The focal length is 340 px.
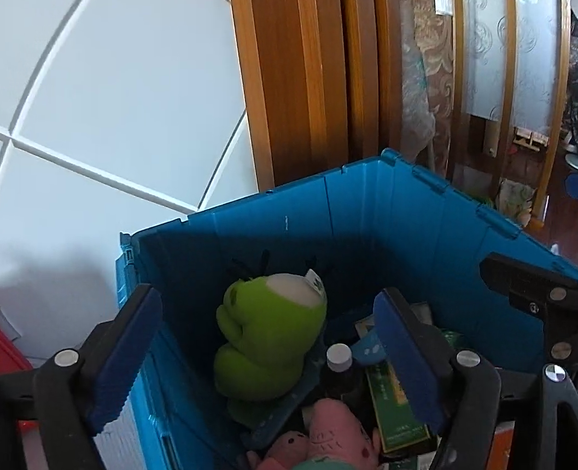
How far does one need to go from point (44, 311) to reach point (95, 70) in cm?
44.6

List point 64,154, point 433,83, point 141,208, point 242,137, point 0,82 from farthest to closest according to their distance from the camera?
point 433,83 → point 242,137 → point 141,208 → point 64,154 → point 0,82

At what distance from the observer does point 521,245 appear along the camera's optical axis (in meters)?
0.302

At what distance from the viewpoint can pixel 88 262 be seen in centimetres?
54.4

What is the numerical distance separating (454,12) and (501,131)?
1.544 ft

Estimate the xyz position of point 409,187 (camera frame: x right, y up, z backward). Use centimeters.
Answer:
(16.9, 6.3, -44.7)

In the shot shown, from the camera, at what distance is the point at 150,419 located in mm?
189

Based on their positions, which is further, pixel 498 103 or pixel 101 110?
pixel 498 103

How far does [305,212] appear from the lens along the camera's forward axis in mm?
467

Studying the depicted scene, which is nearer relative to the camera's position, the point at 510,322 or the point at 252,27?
the point at 510,322

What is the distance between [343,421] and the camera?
32.0 centimetres

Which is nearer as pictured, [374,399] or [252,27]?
[374,399]

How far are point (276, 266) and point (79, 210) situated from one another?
353mm

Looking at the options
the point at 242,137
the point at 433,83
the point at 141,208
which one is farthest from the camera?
the point at 433,83

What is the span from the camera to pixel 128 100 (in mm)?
488

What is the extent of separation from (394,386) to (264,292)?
0.190 m

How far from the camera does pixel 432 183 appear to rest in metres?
0.406

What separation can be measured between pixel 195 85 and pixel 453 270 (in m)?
0.536

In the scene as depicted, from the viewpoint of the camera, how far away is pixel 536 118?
3.212 feet

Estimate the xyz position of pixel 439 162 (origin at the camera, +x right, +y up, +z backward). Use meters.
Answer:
(0.542, 0.245, -1.099)

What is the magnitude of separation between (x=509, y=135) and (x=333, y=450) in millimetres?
1244

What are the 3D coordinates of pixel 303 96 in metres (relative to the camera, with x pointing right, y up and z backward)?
(0.031, 0.275, -0.633)

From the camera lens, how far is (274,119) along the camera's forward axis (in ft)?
1.977
